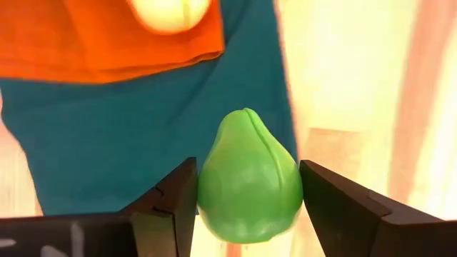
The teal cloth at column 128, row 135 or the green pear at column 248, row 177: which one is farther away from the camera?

the teal cloth

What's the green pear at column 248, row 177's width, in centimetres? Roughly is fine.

~5 cm

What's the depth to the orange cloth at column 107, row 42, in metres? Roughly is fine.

~0.16 m

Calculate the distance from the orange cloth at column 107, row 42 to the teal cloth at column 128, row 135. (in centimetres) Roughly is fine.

~7 cm

